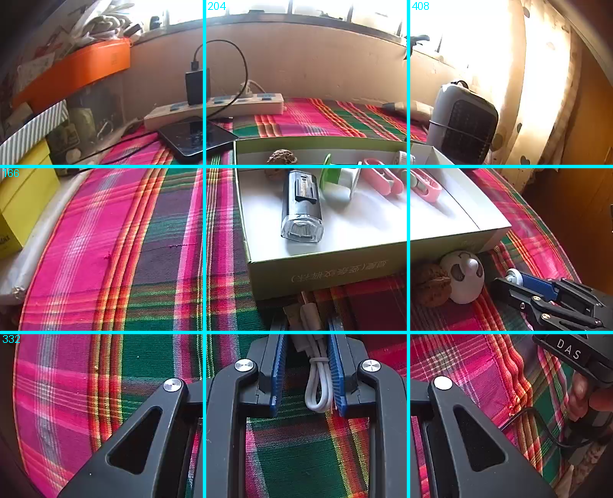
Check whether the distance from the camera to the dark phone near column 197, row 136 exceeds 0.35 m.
No.
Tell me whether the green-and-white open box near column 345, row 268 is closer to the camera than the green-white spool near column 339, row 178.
Yes.
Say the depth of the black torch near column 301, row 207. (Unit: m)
Approximately 0.154 m.
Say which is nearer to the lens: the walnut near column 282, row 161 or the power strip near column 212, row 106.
The walnut.
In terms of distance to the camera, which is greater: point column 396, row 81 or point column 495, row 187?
Point column 396, row 81.
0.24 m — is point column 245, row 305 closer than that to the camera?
Yes.
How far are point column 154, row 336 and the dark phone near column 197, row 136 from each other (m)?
Approximately 0.254 m.
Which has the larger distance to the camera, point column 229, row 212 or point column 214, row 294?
Point column 229, row 212.
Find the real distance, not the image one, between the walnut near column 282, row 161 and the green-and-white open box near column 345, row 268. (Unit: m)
Approximately 0.114 m.
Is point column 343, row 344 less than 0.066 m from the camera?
No.
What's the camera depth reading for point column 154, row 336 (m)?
Approximately 0.112 m.
